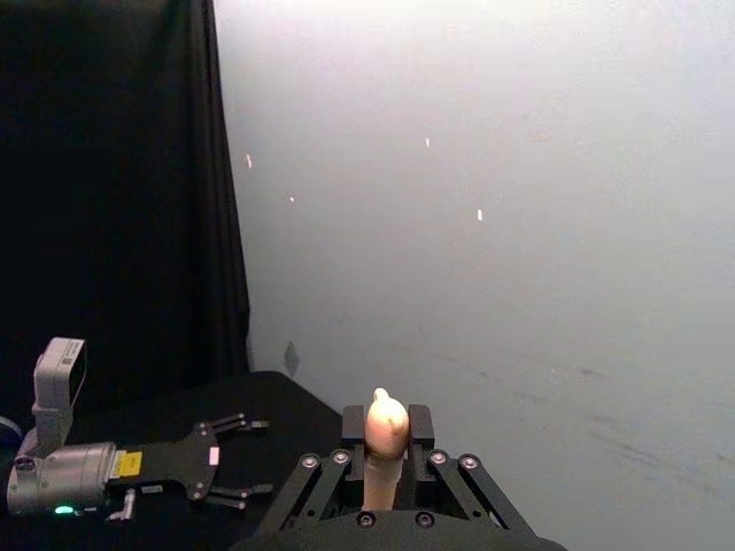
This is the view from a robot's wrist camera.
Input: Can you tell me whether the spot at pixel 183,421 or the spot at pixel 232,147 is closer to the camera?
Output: the spot at pixel 183,421
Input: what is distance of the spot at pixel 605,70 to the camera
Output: 36.4 centimeters
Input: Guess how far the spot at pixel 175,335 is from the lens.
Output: 103.1 centimeters
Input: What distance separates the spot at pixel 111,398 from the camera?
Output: 96.6 centimeters
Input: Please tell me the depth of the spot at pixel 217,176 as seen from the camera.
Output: 100.8 centimeters
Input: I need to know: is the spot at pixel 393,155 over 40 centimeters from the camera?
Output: yes
